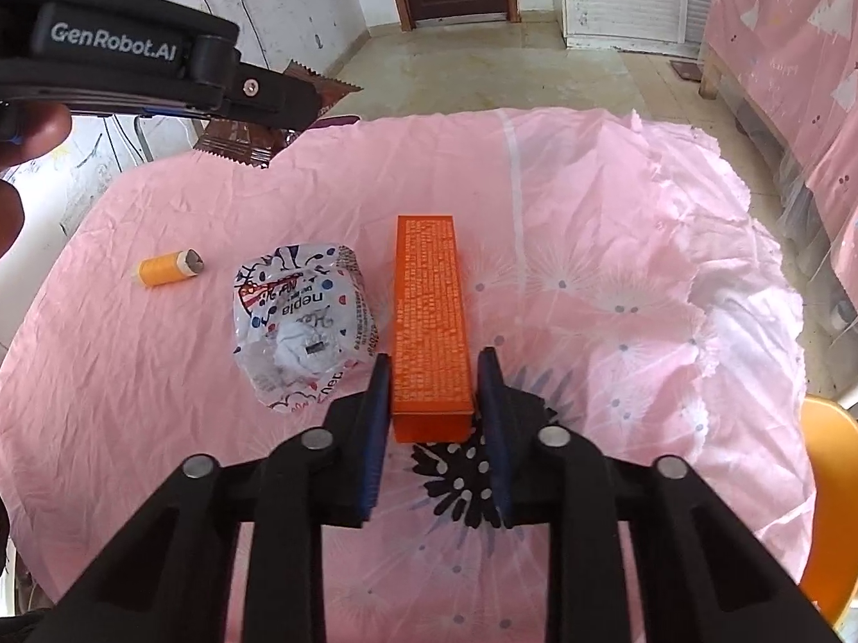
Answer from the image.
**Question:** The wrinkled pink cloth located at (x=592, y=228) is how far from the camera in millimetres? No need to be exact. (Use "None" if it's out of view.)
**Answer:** 173

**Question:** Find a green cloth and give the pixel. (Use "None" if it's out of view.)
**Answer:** None

